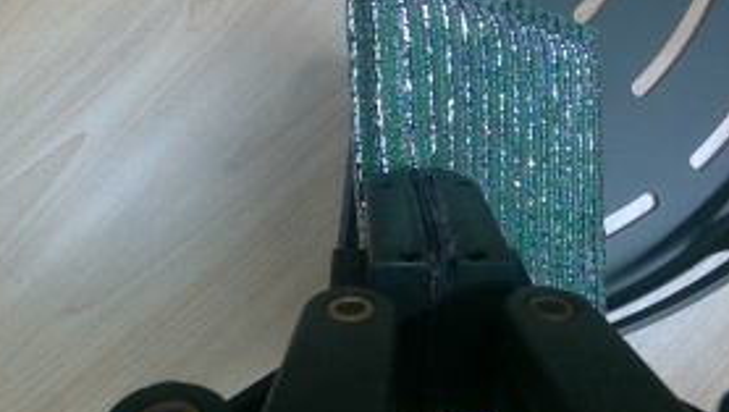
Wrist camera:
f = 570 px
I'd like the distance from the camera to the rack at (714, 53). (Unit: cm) 24.4 cm
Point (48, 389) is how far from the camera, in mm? 240 mm
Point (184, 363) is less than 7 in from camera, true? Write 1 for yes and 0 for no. 0
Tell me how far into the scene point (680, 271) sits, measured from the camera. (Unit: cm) 23.3 cm
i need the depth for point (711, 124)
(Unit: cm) 24.4 cm
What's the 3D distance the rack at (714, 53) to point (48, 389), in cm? 31.9 cm
